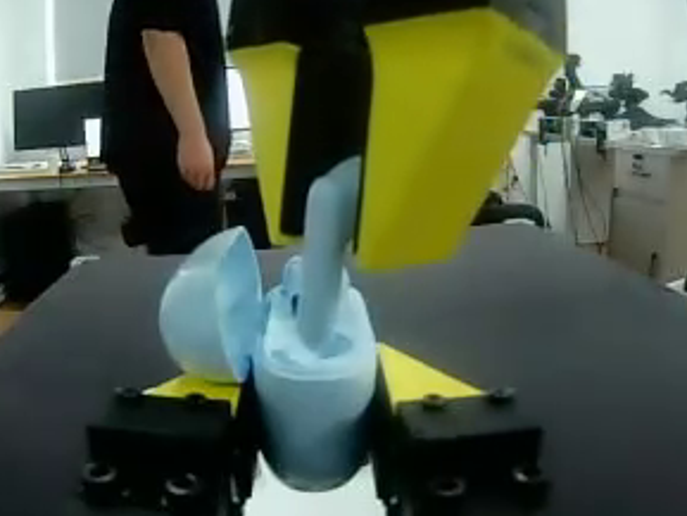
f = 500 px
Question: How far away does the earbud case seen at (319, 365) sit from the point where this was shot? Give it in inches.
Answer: 3.7

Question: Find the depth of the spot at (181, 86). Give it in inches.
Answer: 35.7

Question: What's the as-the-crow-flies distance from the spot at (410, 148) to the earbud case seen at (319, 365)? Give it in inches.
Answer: 1.9

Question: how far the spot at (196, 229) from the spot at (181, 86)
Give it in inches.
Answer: 12.8

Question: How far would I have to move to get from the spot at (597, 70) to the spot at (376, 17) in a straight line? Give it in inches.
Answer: 128.8

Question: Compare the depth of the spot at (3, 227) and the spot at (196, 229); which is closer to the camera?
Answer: spot at (196, 229)

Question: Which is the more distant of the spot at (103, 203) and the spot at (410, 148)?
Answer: spot at (103, 203)

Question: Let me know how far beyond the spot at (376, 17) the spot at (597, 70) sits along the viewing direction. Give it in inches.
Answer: 103.6

